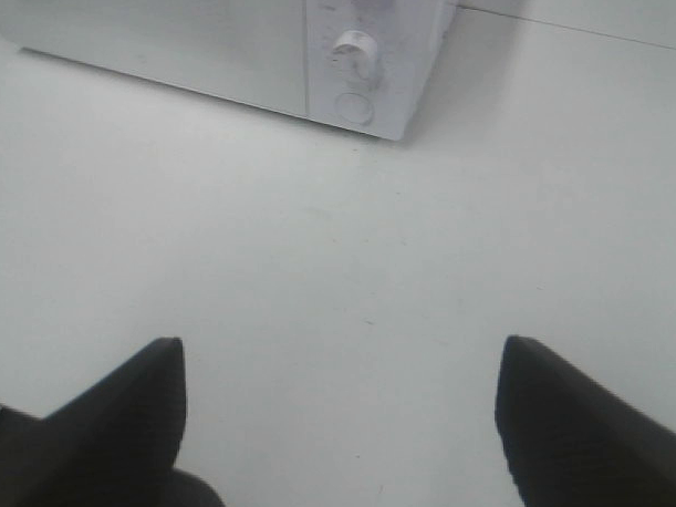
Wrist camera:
Input: what depth is the spot at (315, 335) at
Output: 427 mm
Input: Estimate depth: the spot at (56, 337).
Output: 429 mm
Input: What depth does the camera see the spot at (70, 208) at?
Output: 493 mm
Input: distance from the spot at (70, 208) to the spot at (105, 171)?
Output: 48 mm
